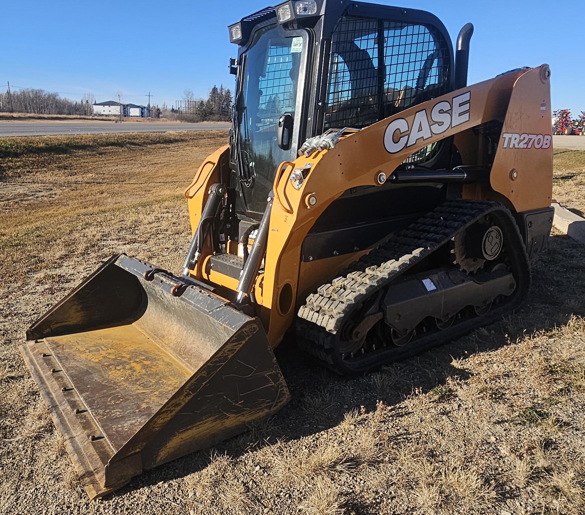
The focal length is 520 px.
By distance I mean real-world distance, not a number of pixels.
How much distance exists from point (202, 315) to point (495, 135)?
320cm

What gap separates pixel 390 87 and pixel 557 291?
10.2 feet

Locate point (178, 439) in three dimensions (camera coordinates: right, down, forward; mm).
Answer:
(-628, 999, 2890)

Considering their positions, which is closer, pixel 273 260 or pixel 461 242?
pixel 273 260

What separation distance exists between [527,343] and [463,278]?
2.37ft

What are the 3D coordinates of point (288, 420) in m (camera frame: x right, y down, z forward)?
(-0.03, 1.04, 3.36)

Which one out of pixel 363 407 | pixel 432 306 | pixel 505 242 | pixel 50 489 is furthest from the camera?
pixel 505 242

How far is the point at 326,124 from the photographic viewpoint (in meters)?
3.88

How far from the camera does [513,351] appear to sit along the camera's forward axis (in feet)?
13.9

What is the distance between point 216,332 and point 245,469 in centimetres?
86

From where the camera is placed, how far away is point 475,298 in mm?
4597

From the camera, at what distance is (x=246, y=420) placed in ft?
10.4

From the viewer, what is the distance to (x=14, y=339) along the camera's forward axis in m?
4.76

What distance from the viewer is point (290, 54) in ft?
13.2

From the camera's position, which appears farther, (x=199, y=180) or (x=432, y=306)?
(x=199, y=180)

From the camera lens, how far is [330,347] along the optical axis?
11.7 ft

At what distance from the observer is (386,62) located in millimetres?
4111

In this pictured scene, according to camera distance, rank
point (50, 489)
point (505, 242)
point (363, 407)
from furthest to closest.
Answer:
1. point (505, 242)
2. point (363, 407)
3. point (50, 489)

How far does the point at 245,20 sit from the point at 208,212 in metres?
1.66

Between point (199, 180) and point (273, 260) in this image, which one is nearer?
point (273, 260)

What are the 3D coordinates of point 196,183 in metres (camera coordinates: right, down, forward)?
(-0.92, -0.70, 5.01)

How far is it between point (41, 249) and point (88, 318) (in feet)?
14.7

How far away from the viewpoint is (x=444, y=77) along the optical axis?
460 centimetres
